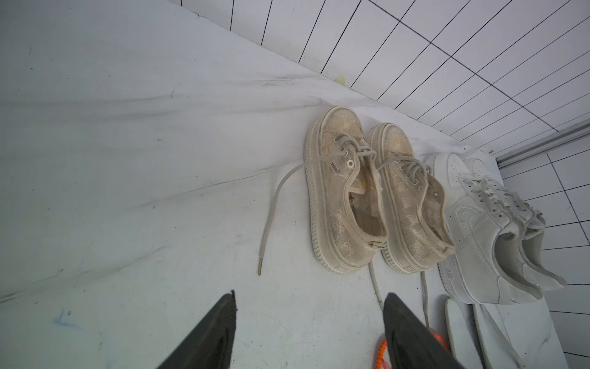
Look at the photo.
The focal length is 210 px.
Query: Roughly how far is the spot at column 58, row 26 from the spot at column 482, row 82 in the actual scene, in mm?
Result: 705 mm
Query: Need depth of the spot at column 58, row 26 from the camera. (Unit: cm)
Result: 23.8 cm
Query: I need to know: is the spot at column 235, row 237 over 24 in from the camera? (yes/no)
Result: No
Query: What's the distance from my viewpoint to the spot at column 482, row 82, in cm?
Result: 44.8 cm
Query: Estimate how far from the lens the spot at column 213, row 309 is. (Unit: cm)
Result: 7.8 cm
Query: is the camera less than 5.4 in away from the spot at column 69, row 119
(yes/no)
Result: No
